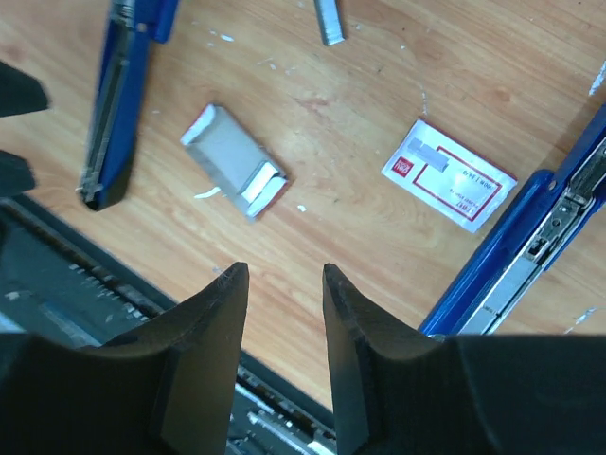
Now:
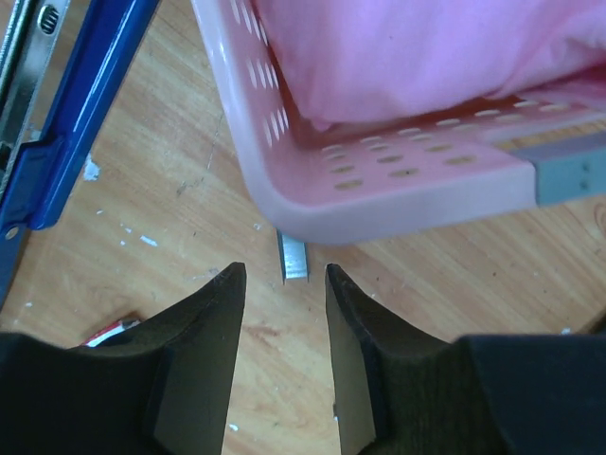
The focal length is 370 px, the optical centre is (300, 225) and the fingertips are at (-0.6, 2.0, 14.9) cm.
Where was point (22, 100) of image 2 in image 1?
out of view
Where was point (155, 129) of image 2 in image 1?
out of view
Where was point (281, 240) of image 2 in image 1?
[320, 10]
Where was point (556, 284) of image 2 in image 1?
out of view
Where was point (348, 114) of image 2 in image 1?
out of view
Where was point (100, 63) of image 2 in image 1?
out of view
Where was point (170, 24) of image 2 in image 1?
out of view
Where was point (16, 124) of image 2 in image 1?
out of view
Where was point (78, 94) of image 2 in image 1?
out of view
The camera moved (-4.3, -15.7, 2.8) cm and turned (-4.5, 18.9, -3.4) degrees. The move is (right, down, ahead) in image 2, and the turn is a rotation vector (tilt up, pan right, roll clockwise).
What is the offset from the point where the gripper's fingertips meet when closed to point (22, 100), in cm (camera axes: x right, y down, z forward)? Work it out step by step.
In image 1: out of view, so can't triangulate
Depth ≈ 13.3 cm
Right of the camera = (x - centre x) × depth / focal length = (22 - 300) × 13.3 / 370 = -10.0 cm
Down from the camera = (y - centre y) × depth / focal length = (100 - 225) × 13.3 / 370 = -4.5 cm
Offset = (right, down, depth) - fingertips = (-10.0, -4.5, 13.3) - (-0.6, 2.0, 14.9) = (-9.4, -6.5, -1.6) cm
Would closing now pinch that exact spot? no
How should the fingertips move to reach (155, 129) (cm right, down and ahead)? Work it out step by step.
In image 1: out of view, so can't triangulate
Depth ≈ 16.3 cm
Right of the camera = (x - centre x) × depth / focal length = (155 - 300) × 16.3 / 370 = -6.4 cm
Down from the camera = (y - centre y) × depth / focal length = (129 - 225) × 16.3 / 370 = -4.2 cm
Offset = (right, down, depth) - fingertips = (-6.4, -4.2, 16.3) - (-0.6, 2.0, 14.9) = (-5.8, -6.2, 1.4) cm
Would closing now pinch that exact spot? no
